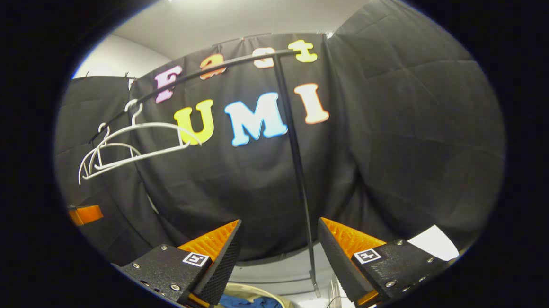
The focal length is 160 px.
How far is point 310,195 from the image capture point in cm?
100.5

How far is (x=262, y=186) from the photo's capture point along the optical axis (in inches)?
37.38

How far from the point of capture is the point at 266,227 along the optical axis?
989 millimetres

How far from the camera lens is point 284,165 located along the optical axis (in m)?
0.942

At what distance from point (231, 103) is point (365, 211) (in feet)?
4.463

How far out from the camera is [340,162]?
1.010m

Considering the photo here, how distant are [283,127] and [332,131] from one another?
34.6cm

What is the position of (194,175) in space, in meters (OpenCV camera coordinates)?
(-0.557, 0.169, 0.937)

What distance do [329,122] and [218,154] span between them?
77.9cm

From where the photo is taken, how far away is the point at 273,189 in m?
0.955

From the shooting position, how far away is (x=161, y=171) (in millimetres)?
905

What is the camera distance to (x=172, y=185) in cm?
92.1

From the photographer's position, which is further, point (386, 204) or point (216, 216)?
point (216, 216)

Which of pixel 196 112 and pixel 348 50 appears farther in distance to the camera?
pixel 196 112

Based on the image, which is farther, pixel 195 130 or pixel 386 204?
pixel 195 130

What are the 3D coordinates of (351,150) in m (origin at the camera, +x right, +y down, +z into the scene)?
(0.532, -0.024, 0.948)

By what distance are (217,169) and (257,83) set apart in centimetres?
69.8

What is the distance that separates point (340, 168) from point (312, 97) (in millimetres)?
597

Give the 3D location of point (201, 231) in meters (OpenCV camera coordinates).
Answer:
(-0.595, 0.711, 0.980)

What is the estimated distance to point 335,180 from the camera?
1036mm

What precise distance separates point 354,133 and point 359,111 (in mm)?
171
